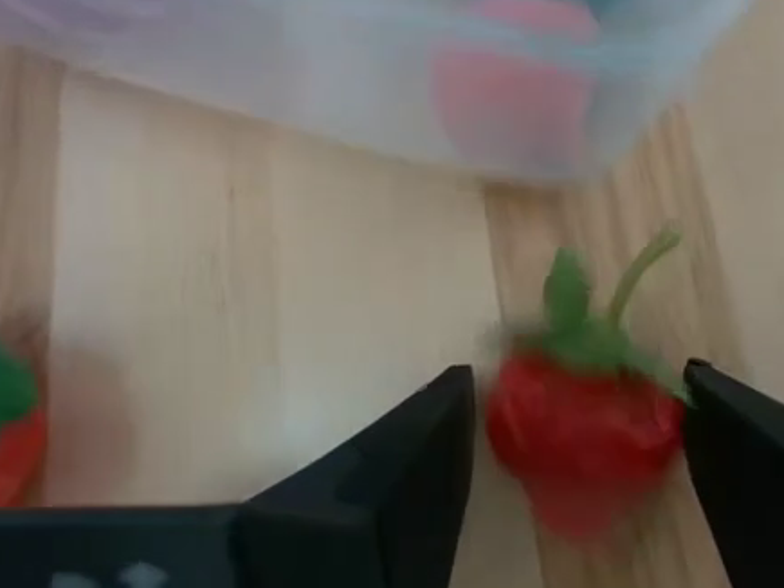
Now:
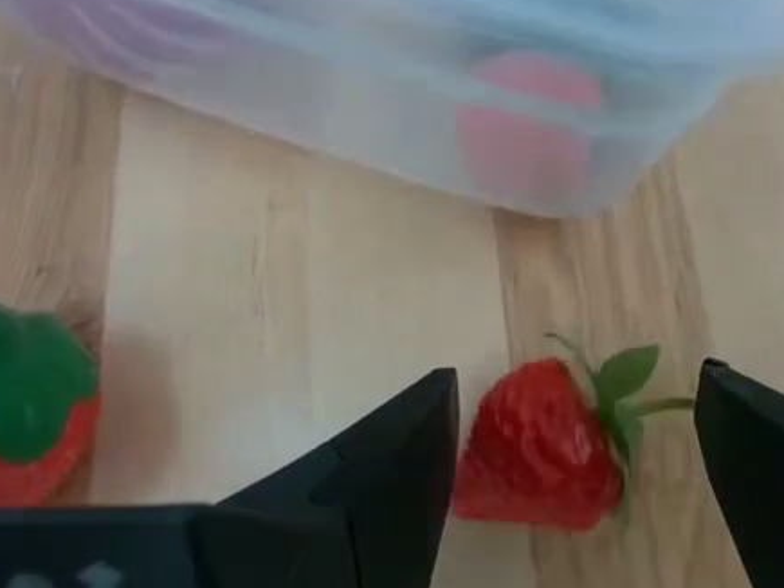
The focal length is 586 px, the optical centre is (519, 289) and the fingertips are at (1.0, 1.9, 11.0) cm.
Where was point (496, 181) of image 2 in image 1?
[477, 144]
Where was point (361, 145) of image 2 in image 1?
[324, 113]
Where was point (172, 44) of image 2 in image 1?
[109, 8]
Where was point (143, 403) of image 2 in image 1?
[98, 417]
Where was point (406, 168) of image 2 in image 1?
[375, 138]
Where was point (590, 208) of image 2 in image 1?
[591, 171]
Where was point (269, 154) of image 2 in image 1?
[227, 133]
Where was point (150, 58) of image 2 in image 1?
[88, 28]
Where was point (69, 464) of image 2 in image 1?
[13, 484]
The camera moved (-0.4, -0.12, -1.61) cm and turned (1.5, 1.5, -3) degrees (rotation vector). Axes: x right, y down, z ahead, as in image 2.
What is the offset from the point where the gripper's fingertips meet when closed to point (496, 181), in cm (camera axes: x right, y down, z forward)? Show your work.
Same point in image 1: (477, 144)
Lens distortion: small
With the camera's turn undone = (477, 144) rotated by (-1.5, -1.5, 3) degrees = (469, 158)
Shift in x = 469 - 496 = -27 px
Pixels from centre = 469 - 519 = -50 px
Depth = (focal length * move right - pixels from centre * move ahead) / shift = (586 * (-0.4) - (-50) * (-1.61)) / (-27) = (-234.4 - 80.5) / (-27) = -314.9 / (-27) = 11.7 cm
Right of the camera = (x - centre x) * depth / focal length = (496 - 519) * 11.7 / 586 = -0.5 cm
Down from the camera = (y - centre y) * depth / focal length = (181 - 289) * 11.7 / 586 = -2.2 cm
Offset = (right, down, depth) - fingertips = (-0.5, -2.2, 11.7) - (1.0, 1.9, 11.0) = (-1.5, -4.1, 0.7) cm
Would the fingertips close on that exact spot? no
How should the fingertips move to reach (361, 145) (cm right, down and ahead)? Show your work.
Same point in image 1: (324, 113)
Lens distortion: small
With the camera's turn undone = (324, 113) rotated by (-1.5, -1.5, 3) degrees = (318, 118)
Shift in x = 318 - 361 = -43 px
Pixels from centre = 318 - 519 = -201 px
Depth = (focal length * move right - pixels from centre * move ahead) / shift = (586 * (-0.4) - (-201) * (-1.61)) / (-43) = (-234.4 - 323.61) / (-43) = -558.01 / (-43) = 13.0 cm
Right of the camera = (x - centre x) * depth / focal length = (361 - 519) * 13.0 / 586 = -3.5 cm
Down from the camera = (y - centre y) * depth / focal length = (145 - 289) * 13.0 / 586 = -3.2 cm
Offset = (right, down, depth) - fingertips = (-3.5, -3.2, 13.0) - (1.0, 1.9, 11.0) = (-4.5, -5.1, 2.0) cm
Would the fingertips close on that exact spot? no
